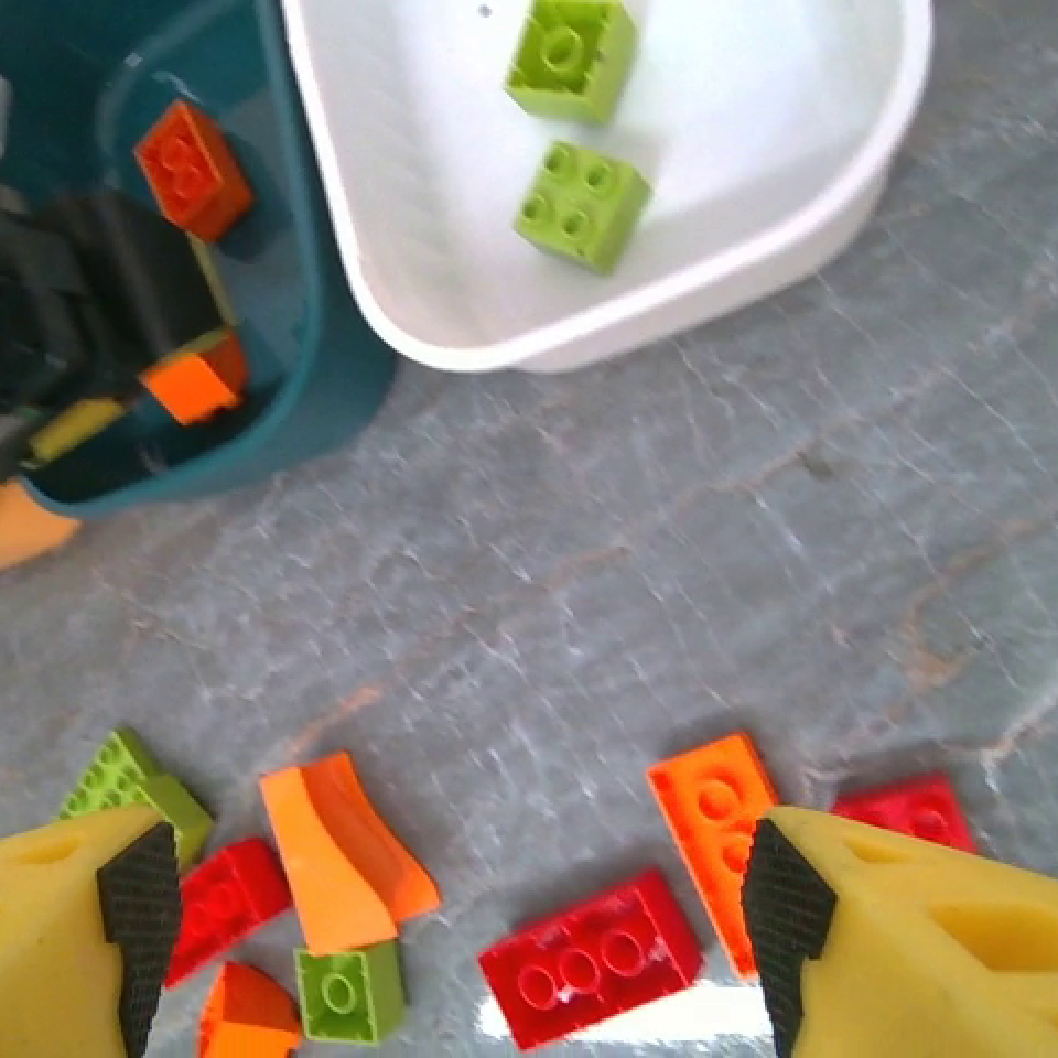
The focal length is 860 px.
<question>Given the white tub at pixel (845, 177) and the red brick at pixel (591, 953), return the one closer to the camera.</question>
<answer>white tub</answer>
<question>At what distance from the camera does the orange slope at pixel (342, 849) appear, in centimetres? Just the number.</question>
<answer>29.7</answer>
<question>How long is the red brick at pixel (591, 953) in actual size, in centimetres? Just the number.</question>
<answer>6.7</answer>
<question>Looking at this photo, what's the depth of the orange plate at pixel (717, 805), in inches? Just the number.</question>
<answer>10.0</answer>
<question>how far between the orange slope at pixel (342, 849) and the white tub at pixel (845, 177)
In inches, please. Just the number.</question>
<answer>9.9</answer>
